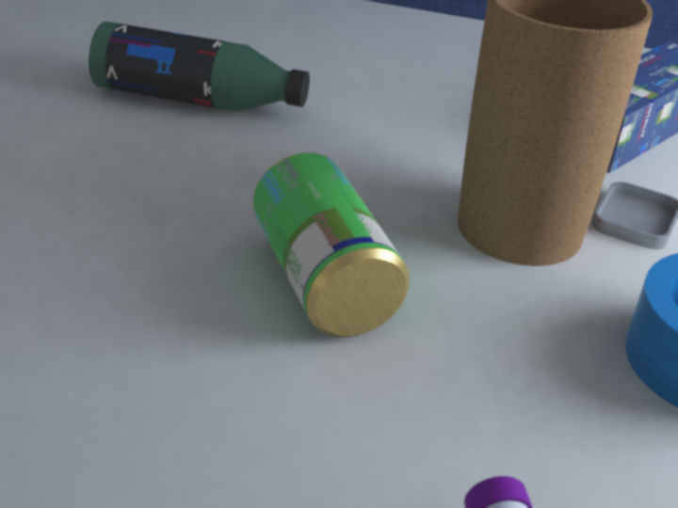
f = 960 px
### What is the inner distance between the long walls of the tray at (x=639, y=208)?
51 mm

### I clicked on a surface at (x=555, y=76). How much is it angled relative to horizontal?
89°

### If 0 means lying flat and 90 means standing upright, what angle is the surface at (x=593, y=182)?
87°

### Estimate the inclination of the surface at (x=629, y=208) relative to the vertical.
90°

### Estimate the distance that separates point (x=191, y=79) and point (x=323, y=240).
284 mm

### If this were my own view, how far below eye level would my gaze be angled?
36°

